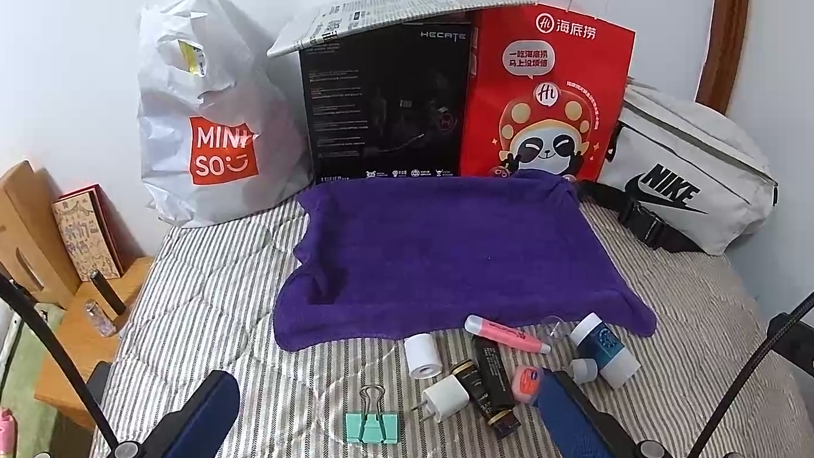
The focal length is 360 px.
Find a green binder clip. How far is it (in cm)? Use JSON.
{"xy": [371, 427], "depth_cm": 26.9}
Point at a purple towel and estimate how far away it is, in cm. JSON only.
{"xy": [397, 259], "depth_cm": 40.1}
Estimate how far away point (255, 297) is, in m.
0.374
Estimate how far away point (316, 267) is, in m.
0.343
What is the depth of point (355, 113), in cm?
42.7
